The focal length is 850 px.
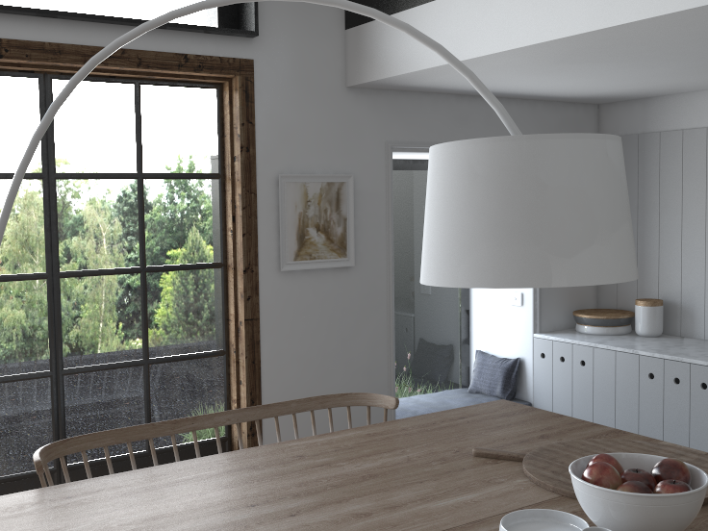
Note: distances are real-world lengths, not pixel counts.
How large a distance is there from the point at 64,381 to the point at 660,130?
358 centimetres

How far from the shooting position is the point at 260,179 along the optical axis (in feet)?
13.4

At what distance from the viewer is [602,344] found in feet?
15.5

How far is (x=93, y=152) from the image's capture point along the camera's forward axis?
3.77 m

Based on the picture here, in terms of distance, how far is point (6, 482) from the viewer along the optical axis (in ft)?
11.9

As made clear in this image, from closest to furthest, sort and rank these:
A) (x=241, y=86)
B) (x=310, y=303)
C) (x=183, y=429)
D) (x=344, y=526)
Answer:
(x=344, y=526), (x=183, y=429), (x=241, y=86), (x=310, y=303)

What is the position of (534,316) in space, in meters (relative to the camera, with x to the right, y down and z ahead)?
(1.09, 0.31, 5.17)

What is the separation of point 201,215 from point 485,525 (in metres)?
2.38

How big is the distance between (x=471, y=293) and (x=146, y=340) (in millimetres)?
2418

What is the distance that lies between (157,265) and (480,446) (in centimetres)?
186

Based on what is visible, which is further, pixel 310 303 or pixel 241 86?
pixel 310 303

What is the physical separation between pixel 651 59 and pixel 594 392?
1969 mm

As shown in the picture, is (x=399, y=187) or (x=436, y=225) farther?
(x=399, y=187)

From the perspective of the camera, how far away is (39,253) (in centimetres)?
367

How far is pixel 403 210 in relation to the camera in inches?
209

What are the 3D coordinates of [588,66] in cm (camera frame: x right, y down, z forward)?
(105, -89, 383)

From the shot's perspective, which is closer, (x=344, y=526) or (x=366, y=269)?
(x=344, y=526)

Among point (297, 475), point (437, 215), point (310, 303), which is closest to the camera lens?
point (437, 215)

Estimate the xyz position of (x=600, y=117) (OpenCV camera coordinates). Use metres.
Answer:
(1.55, -0.93, 5.38)

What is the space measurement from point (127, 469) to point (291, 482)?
1719 mm

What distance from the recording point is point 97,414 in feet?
12.6

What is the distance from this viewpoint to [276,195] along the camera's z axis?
413 cm

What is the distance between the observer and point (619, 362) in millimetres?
4644
